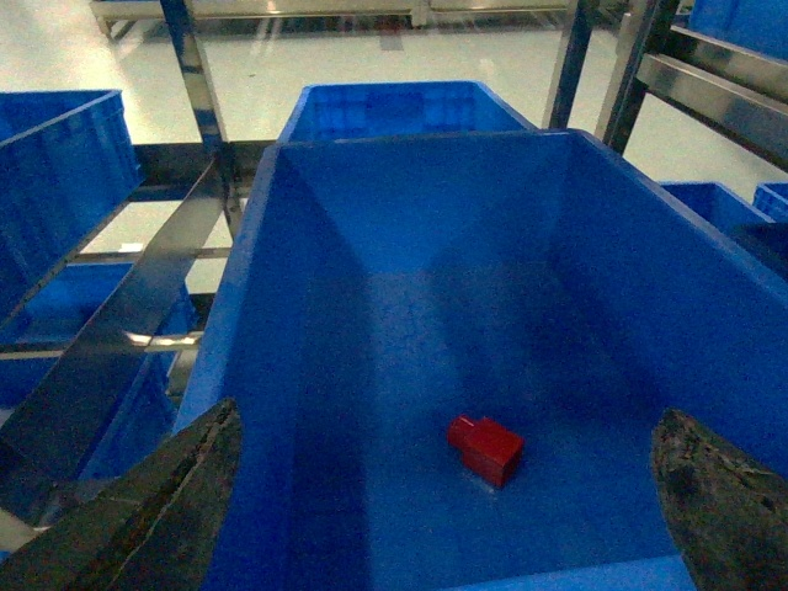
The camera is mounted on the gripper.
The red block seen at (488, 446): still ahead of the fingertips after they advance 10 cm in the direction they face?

Yes

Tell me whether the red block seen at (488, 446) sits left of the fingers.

No

